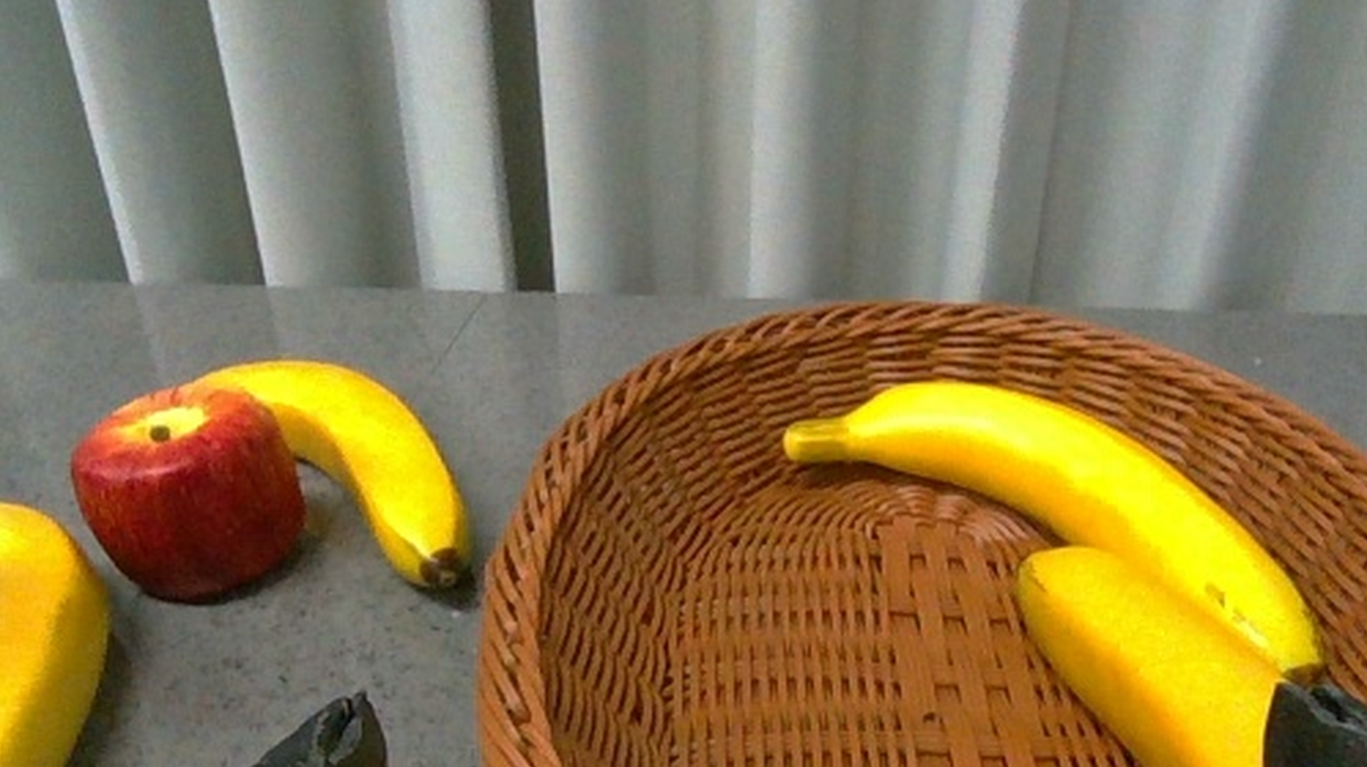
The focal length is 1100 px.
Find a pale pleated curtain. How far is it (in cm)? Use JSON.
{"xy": [787, 50], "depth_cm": 56.9}
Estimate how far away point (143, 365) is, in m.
0.540
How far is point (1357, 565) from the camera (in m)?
0.309
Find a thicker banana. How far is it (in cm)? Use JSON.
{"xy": [1182, 738], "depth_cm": 25.4}
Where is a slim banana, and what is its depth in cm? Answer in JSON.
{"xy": [1061, 475], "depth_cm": 36.4}
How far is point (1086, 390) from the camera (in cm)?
40.5
